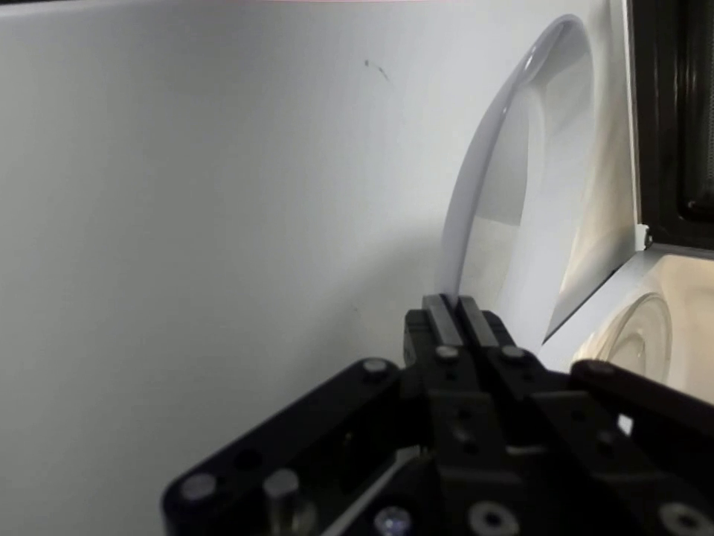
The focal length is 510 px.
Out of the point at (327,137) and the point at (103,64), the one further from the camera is the point at (327,137).
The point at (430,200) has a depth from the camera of 12.3 in.
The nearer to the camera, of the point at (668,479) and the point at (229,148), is the point at (668,479).
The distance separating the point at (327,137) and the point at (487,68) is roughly 5.7 in.
